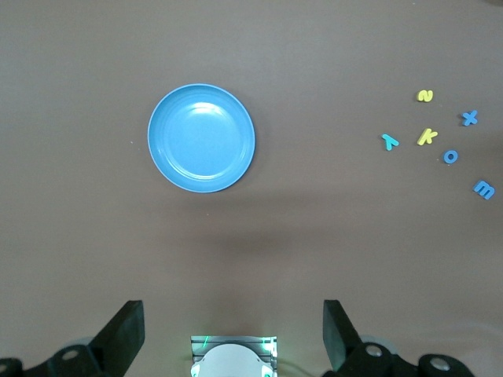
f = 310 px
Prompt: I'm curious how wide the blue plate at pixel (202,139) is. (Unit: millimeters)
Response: It measures about 197 mm.

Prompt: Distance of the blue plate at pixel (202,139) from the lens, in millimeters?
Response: Depth: 570 mm.

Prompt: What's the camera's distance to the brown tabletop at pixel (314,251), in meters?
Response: Roughly 0.626 m from the viewpoint.

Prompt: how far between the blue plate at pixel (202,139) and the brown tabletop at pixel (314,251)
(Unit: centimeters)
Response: Best guess: 31.8 cm.

